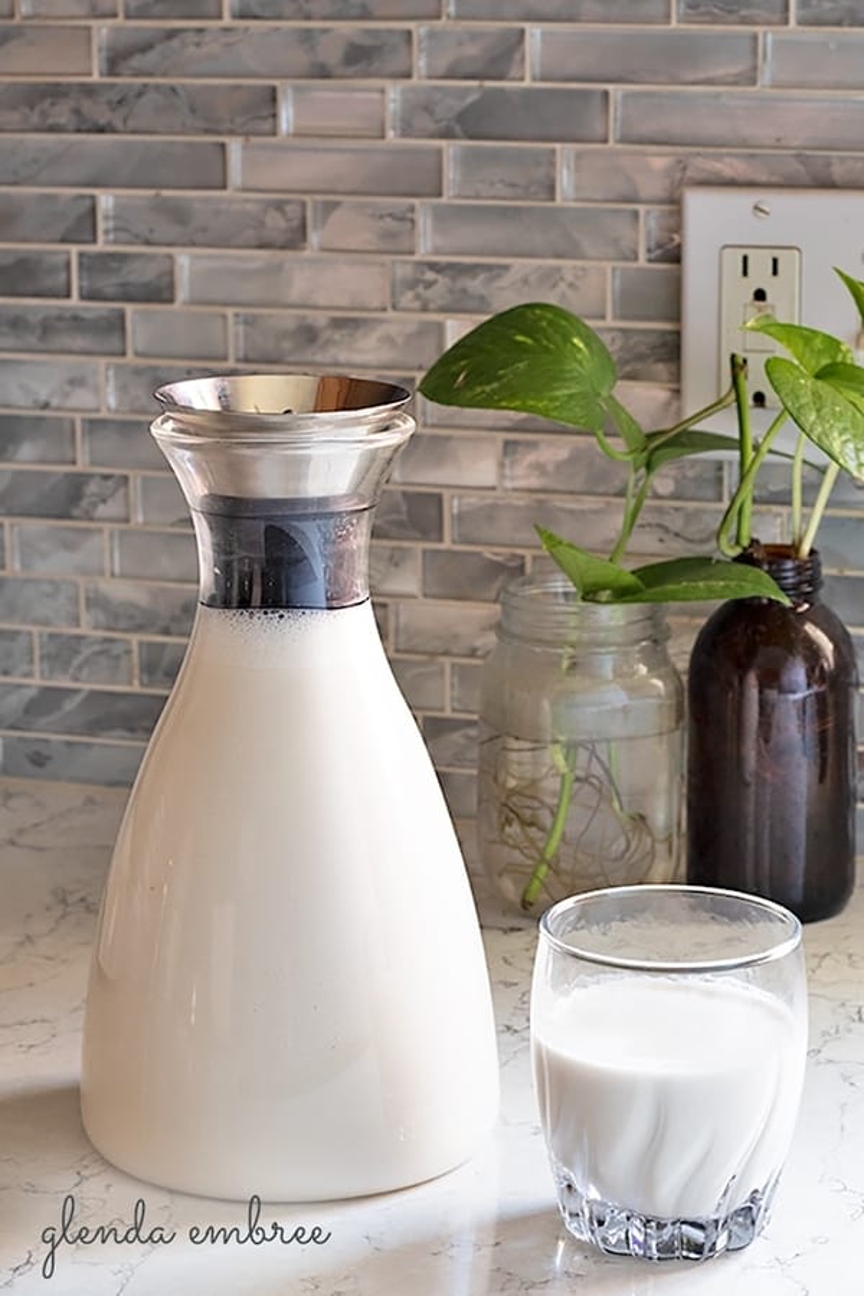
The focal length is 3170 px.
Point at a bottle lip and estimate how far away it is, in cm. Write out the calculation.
Location: (284, 408)
Endpoints: (160, 405), (411, 419)
Size in the image = √((411 - 160)² + (419 - 405)²) = 251 px
True size ≈ 8.0 cm
Distance from the camera = focal length × true size / size in the image = 3170 × 8.0 / 251 = 101.0 cm
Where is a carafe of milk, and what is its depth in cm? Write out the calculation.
Location: (284, 847)
Endpoints: (278, 375), (290, 1198)
Size in the image = √((290 - 278)² + (1198 - 375)²) = 823 px
True size ≈ 26.2 cm
Distance from the camera = focal length × true size / size in the image = 3170 × 26.2 / 823 = 100.9 cm
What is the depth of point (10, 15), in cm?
139.3
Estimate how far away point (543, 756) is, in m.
1.263
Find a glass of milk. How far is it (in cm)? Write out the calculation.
Location: (667, 1064)
Endpoints: (664, 1257), (670, 886)
Size in the image = √((670 - 664)² + (1257 - 886)²) = 371 px
True size ≈ 11.5 cm
Distance from the camera = focal length × true size / size in the image = 3170 × 11.5 / 371 = 98.3 cm
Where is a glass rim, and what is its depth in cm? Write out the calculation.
Location: (674, 964)
Endpoints: (539, 926), (801, 935)
Size in the image = √((801 - 539)² + (935 - 926)²) = 262 px
True size ≈ 8.2 cm
Distance from the camera = focal length × true size / size in the image = 3170 × 8.2 / 262 = 99.2 cm
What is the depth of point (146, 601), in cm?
144.3
